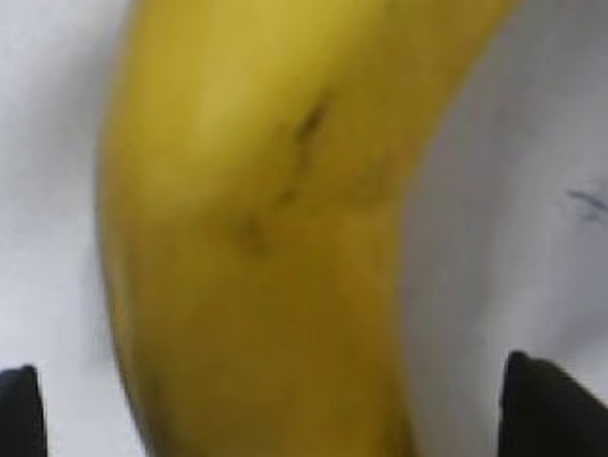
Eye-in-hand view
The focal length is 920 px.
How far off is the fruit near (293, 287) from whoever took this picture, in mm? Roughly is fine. 94 mm, roughly.
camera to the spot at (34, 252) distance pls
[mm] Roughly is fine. Estimated at 136 mm.
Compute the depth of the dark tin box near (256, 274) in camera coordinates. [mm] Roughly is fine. I don't see the dark tin box anywhere in the frame.
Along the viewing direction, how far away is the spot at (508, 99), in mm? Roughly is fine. I'd say 125 mm.
